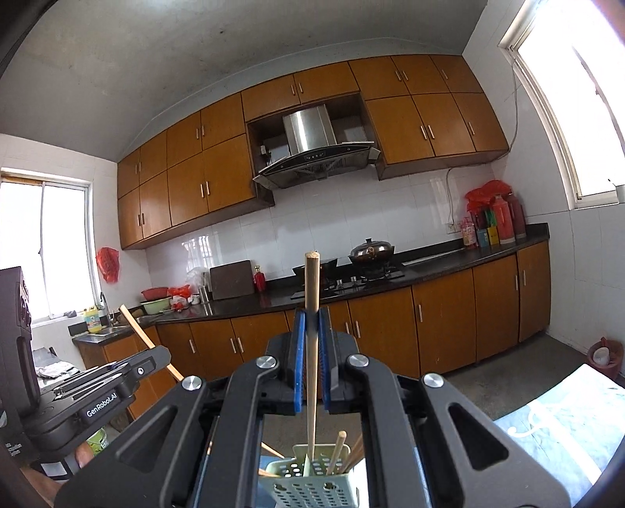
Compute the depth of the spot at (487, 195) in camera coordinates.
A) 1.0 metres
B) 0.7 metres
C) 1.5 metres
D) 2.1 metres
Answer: C
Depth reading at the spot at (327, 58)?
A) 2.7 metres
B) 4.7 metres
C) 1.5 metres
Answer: C
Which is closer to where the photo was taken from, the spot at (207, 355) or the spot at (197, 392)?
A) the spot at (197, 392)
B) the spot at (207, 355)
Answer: A
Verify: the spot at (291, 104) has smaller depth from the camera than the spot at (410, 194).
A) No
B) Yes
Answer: B
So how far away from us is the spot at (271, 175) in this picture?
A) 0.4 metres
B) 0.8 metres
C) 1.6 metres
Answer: C
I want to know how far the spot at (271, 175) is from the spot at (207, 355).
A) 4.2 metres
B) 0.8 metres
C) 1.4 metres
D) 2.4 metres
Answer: C
